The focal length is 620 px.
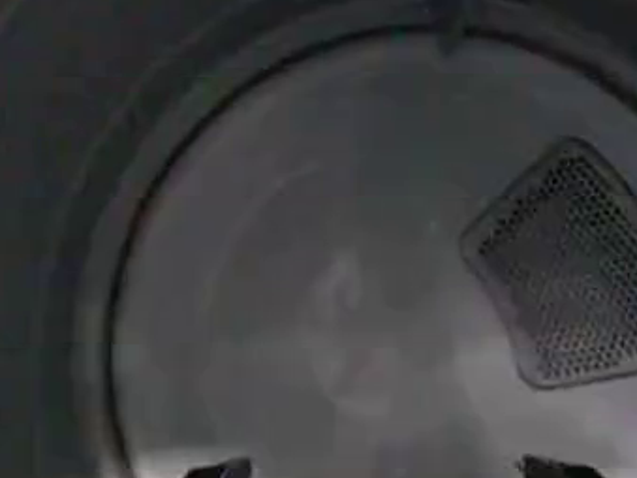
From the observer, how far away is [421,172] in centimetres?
55.1

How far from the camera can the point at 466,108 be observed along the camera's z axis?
1.749ft

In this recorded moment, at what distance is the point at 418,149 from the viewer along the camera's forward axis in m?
0.55

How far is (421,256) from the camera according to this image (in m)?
0.55

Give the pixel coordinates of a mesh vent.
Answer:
(577,266)

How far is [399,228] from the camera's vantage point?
55.5cm

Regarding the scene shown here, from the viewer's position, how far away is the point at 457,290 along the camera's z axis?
21.62 inches

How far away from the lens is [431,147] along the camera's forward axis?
1.793ft
